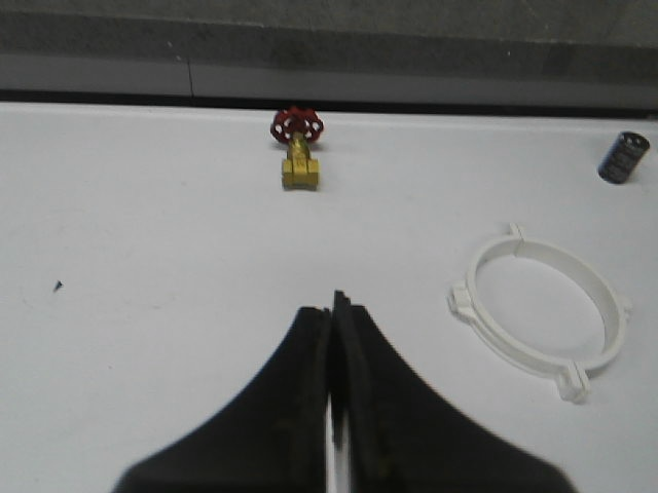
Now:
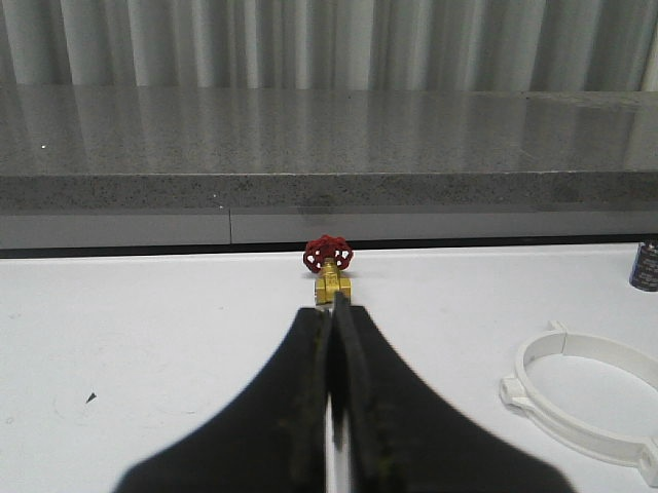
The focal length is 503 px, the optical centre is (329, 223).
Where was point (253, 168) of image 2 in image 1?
[214, 12]
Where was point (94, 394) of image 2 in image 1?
[60, 283]
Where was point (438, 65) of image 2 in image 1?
out of view
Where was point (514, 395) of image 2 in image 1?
[461, 306]
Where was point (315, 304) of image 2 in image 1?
[281, 183]
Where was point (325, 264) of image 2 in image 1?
[294, 140]
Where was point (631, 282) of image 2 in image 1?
[600, 173]
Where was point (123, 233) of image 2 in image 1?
[68, 78]
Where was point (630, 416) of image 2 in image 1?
[560, 325]
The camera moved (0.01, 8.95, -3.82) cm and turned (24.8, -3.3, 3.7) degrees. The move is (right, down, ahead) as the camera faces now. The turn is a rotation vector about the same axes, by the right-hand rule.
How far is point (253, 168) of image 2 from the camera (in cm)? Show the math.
Same point in image 1: (214, 12)
Lens distortion: small
With the camera's turn undone = (214, 12) rotated by (-24.8, 3.3, -3.7) degrees = (246, 248)
Shift in y = 248 - 168 = 80 px
Pixels from centre = 248 - 223 = 25 px
Depth = (focal length * move down - pixels from centre * move ahead) / shift = (503 * 8.95 - 25 * (-3.82)) / 80 = (4501.85 - (-95.5)) / 80 = 4597.35 / 80 = 57.5 cm
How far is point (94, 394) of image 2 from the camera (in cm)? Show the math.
Same point in image 1: (60, 283)
Lens distortion: small
With the camera's turn undone = (60, 283) rotated by (-24.8, 3.3, -3.7) degrees = (67, 547)
Shift in y = 547 - 394 = 153 px
Pixels from centre = 547 - 223 = 324 px
Depth = (focal length * move down - pixels from centre * move ahead) / shift = (503 * 8.95 - 324 * (-3.82)) / 153 = (4501.85 - (-1237.68)) / 153 = 5739.53 / 153 = 37.5 cm
